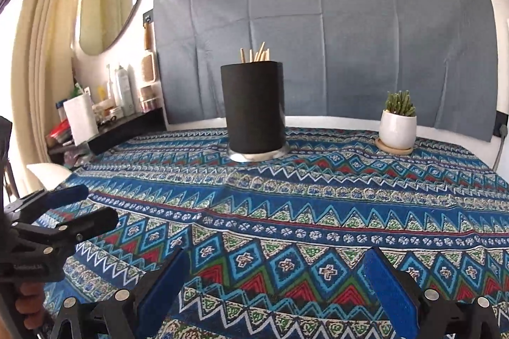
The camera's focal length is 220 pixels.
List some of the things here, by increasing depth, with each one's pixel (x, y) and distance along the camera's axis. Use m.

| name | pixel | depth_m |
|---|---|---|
| black cylindrical container | [253, 92] | 0.309 |
| white potted plant | [397, 128] | 0.343 |

